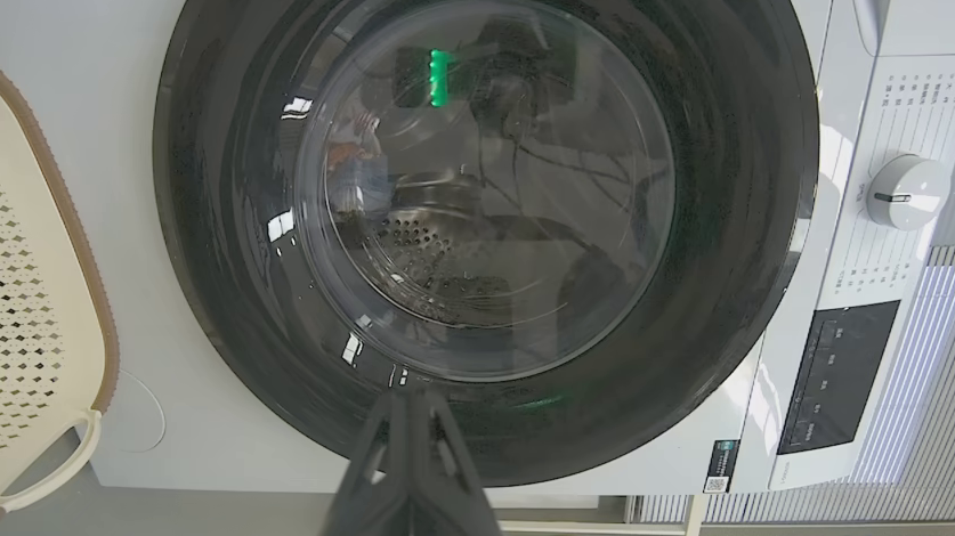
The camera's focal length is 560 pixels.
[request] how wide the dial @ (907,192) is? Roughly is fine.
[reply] Probably around 5 centimeters.
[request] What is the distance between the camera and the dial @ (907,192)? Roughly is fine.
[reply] I'd say 37 centimeters.
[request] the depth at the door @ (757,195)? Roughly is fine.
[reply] Maybe 37 centimeters.
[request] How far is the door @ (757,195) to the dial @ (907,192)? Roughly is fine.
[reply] Estimated: 10 centimeters.
